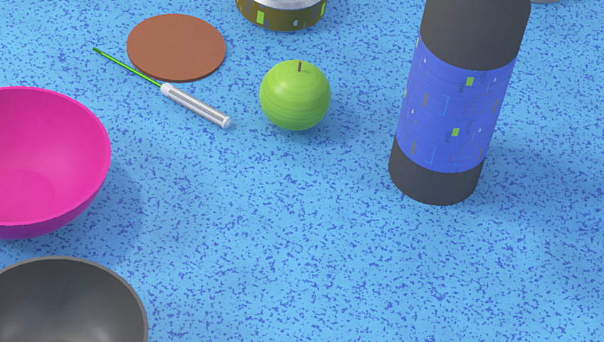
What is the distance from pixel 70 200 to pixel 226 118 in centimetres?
15.4

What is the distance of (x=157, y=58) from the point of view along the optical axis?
1.128 metres

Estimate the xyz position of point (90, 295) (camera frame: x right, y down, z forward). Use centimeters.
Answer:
(-15.1, 8.9, 92.1)

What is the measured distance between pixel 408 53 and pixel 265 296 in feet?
1.029

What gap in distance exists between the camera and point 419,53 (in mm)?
968

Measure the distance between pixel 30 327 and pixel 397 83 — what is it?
406 mm

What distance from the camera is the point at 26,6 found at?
116.1 centimetres

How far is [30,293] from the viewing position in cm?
91.7

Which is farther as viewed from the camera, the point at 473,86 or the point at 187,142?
the point at 187,142

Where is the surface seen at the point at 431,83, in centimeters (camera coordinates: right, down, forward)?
(9.7, -6.6, 96.5)

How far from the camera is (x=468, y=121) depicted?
3.218 ft

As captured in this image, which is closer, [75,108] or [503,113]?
[75,108]

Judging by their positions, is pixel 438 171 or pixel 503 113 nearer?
pixel 438 171

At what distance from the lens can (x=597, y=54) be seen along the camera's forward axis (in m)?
1.203

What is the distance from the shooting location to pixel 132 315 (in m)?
0.902

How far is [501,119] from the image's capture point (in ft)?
3.705

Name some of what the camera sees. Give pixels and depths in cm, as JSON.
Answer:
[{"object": "coaster", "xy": [176, 48], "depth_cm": 113.9}]

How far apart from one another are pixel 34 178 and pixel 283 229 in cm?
20.0
